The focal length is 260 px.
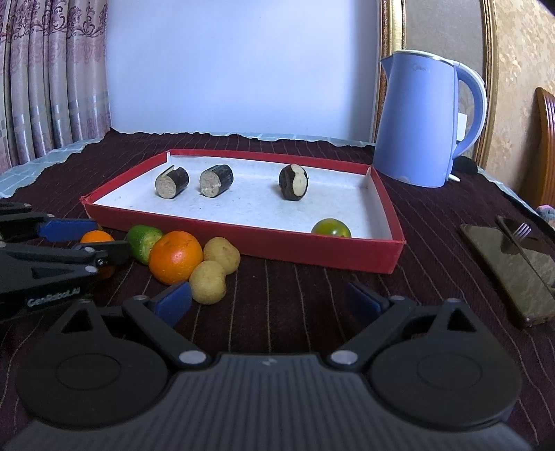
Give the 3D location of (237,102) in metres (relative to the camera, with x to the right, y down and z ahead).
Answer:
(-0.117, -0.441, 0.884)

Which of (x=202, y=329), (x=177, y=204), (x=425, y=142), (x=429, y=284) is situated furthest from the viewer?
(x=425, y=142)

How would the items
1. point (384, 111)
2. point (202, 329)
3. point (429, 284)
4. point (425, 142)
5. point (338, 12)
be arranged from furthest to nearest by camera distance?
point (338, 12)
point (384, 111)
point (425, 142)
point (429, 284)
point (202, 329)

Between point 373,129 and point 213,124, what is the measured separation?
1.969 ft

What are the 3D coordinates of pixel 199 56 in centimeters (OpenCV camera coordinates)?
(-26.8, -63.6, 82.3)

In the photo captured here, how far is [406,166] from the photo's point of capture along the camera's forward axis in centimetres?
38.2

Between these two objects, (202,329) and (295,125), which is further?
(295,125)

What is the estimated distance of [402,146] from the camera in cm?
37.7

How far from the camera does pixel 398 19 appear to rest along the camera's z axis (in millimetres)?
504

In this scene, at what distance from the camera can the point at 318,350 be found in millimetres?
136

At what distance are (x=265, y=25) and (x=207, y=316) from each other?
930 millimetres

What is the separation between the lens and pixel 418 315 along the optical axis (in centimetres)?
7.4

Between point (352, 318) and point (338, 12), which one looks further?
point (338, 12)

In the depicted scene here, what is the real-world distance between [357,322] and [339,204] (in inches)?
6.76

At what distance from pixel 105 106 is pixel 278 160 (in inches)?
45.94

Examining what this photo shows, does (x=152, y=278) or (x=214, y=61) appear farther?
(x=214, y=61)

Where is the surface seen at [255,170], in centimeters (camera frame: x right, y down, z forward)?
(-2.0, -7.4, 37.0)

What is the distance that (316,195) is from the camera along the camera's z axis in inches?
12.53

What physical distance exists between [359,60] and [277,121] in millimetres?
366

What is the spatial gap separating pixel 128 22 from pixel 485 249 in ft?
4.658

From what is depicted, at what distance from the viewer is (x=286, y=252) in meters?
0.203

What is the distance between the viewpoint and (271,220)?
10.49 inches

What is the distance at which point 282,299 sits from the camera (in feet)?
0.574
